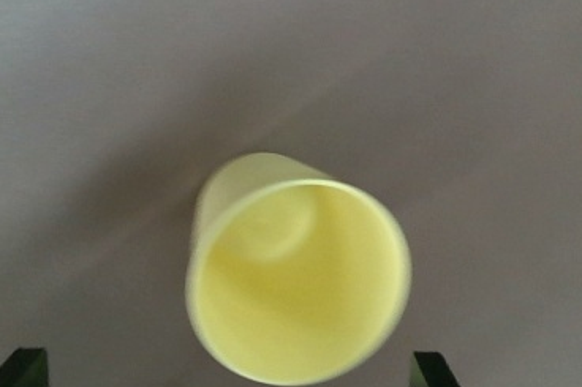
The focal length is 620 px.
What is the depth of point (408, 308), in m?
0.324
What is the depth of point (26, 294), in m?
0.281
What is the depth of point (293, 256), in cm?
29.5
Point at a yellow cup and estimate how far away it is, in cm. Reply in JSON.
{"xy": [299, 269], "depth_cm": 28.7}
